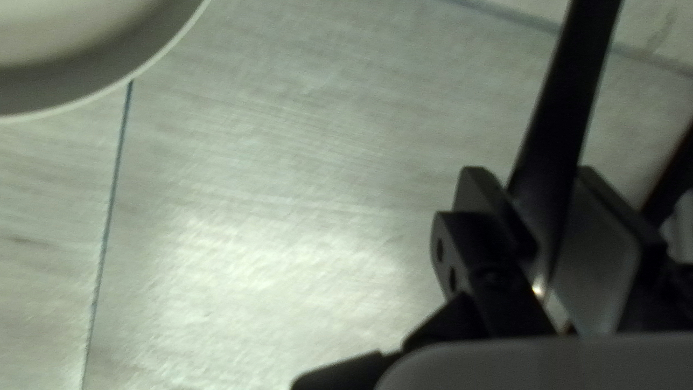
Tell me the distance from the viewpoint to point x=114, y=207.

11.9 in.

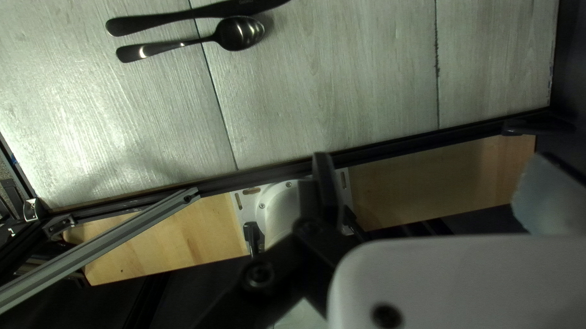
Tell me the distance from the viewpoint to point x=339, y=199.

4.5 in.

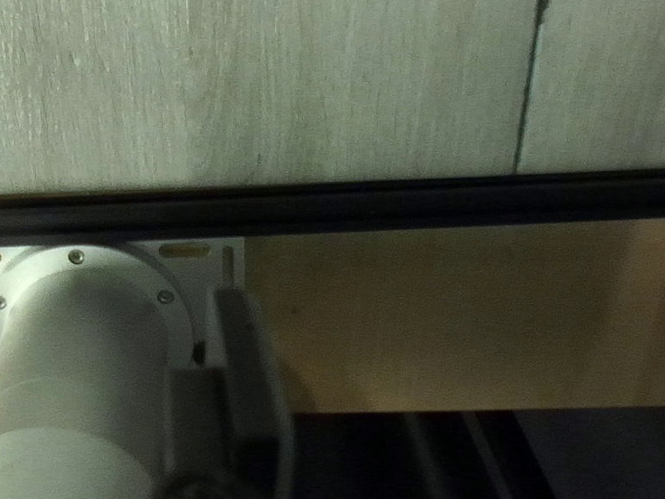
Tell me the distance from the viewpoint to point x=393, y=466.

34.7 in.

